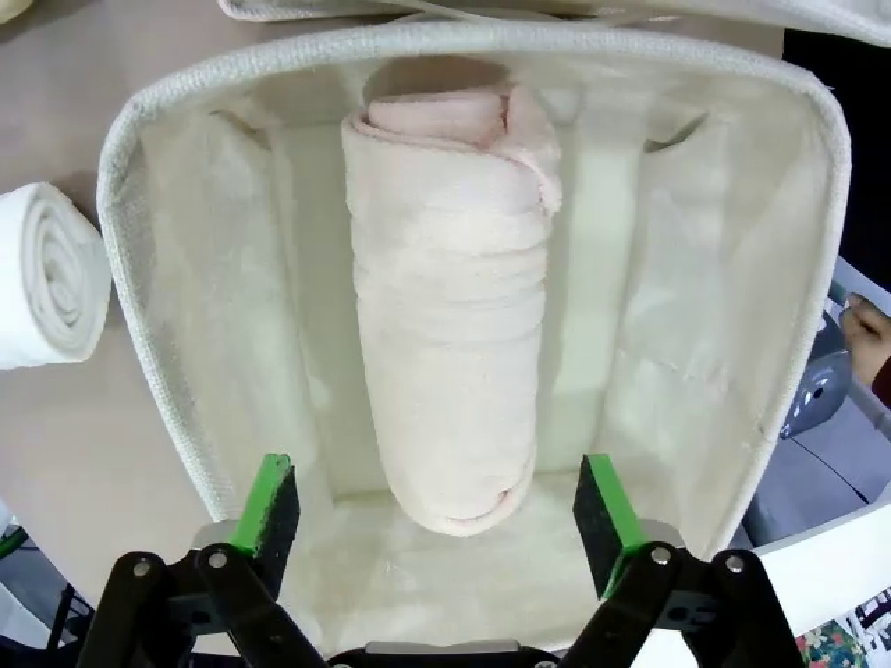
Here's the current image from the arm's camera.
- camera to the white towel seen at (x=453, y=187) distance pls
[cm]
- approx. 15.6 centimeters
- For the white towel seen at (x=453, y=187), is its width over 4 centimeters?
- yes
